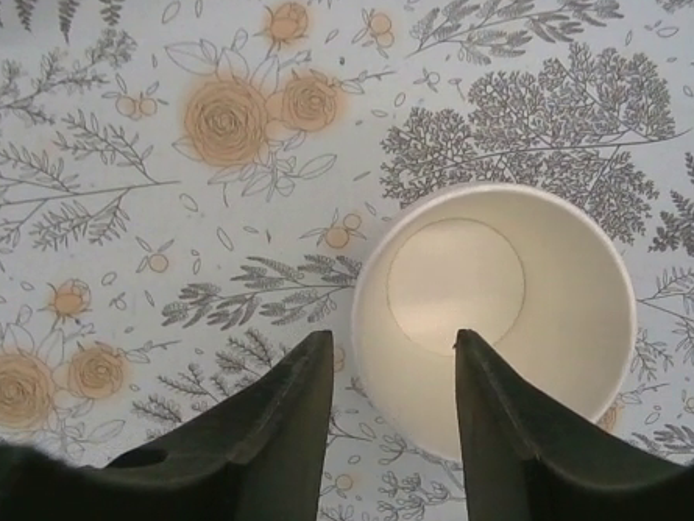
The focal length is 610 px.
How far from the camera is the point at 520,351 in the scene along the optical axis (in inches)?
10.16

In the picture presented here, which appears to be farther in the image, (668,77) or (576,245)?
(668,77)

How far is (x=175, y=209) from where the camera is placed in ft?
1.015

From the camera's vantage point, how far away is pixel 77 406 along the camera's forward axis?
31.9cm

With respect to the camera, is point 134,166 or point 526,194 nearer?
point 526,194

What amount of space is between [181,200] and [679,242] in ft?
0.844

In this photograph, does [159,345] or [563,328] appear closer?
[563,328]

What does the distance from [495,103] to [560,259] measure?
111mm

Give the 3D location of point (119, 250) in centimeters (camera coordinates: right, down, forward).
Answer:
(-11.2, -0.5, 31.1)

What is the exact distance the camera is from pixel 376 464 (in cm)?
32.3

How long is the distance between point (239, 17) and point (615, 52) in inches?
7.39

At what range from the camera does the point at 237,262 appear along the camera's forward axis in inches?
12.27

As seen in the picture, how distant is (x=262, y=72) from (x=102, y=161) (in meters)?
0.089

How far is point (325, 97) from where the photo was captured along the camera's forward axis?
303 mm

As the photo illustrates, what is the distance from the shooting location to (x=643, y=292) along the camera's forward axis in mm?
313

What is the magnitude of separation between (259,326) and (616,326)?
0.180m

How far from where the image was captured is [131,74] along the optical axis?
0.994ft

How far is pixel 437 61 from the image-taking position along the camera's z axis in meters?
0.301

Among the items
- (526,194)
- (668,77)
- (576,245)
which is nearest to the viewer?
(526,194)

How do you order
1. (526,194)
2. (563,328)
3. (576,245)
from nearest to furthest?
(526,194) → (576,245) → (563,328)

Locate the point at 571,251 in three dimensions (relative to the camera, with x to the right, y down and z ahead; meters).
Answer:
(0.080, -0.003, 0.212)

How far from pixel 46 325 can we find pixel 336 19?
0.208m

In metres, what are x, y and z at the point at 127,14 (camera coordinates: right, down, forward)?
(-0.104, -0.117, 0.300)
